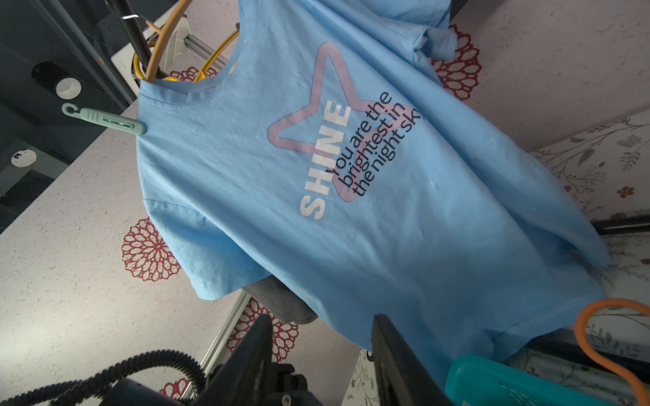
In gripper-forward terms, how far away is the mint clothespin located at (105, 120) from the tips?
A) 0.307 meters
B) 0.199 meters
B
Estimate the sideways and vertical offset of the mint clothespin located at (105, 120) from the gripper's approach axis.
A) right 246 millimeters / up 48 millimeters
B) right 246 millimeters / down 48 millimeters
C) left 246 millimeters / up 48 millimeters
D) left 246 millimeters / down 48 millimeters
C
